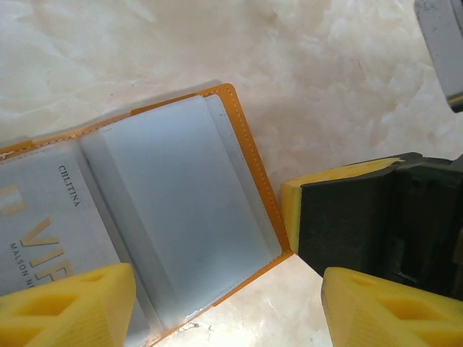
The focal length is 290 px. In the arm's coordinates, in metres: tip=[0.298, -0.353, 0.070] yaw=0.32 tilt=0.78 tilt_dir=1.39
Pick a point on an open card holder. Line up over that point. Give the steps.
Open card holder: pixel (180, 217)
Spot straight below the gripper: (188, 266)
Error right in the image ~ -0.005 m
Error up in the image ~ 0.023 m
Image right, in the arm's axes = (cos(yaw), sin(yaw)) = (cos(0.32), sin(0.32)) = (0.949, 0.315)
Image up, in the arm's axes = (-sin(yaw), cos(yaw)) = (-0.315, 0.949)
Move = error right * image right + error up * image up = -0.005 * (0.949, 0.315) + 0.023 * (-0.315, 0.949) = (-0.012, 0.020) m
Target = tip + move = (0.298, -0.353) + (-0.012, 0.020) = (0.286, -0.333) m
Distance to move = sqrt((-0.012)**2 + 0.020**2) = 0.023 m
Lined up already (within 0.02 m)? 0.023 >= 0.02, so no
